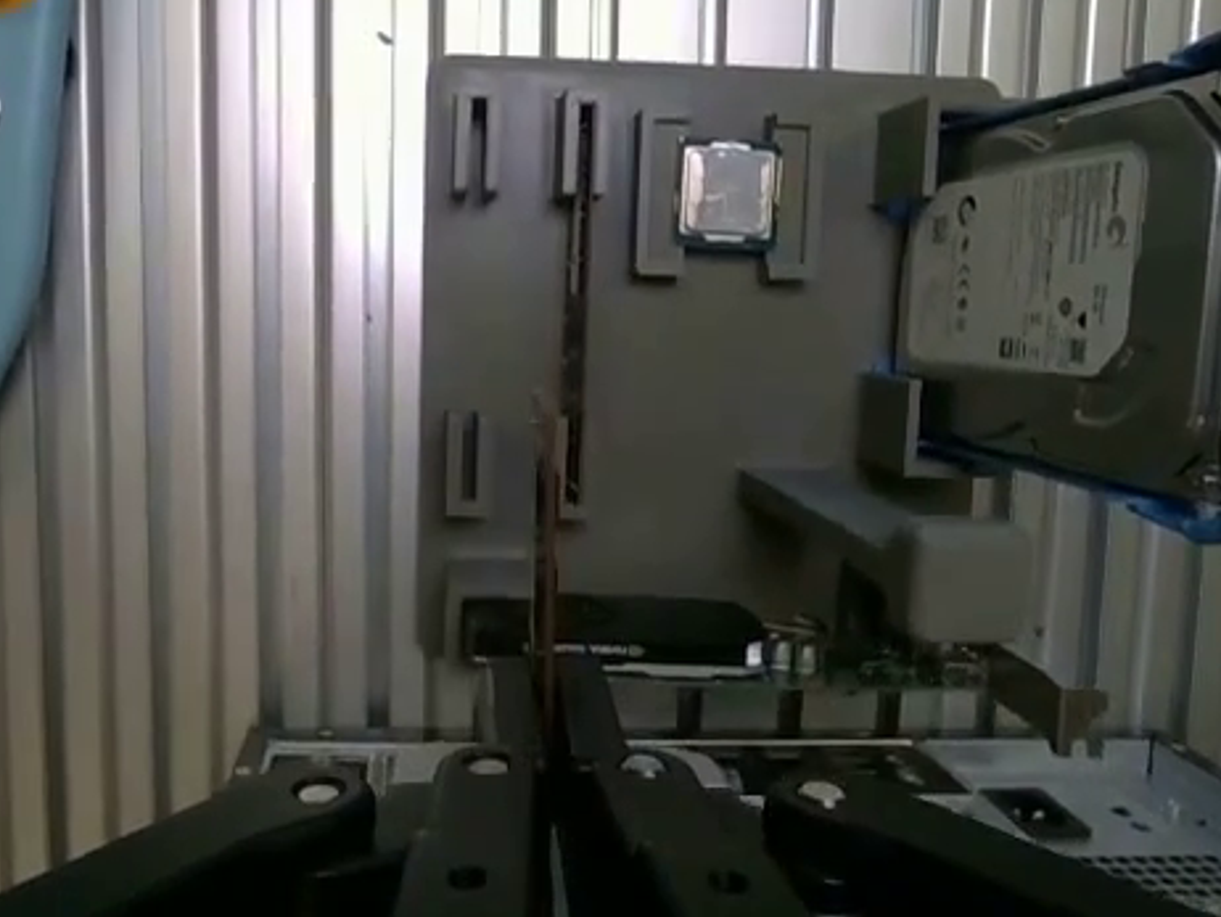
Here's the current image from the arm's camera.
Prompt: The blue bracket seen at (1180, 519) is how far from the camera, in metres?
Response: Estimated at 0.247 m.

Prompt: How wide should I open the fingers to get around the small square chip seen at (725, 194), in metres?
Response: About 0.034 m.

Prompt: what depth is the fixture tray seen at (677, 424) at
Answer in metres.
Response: That's 0.379 m.

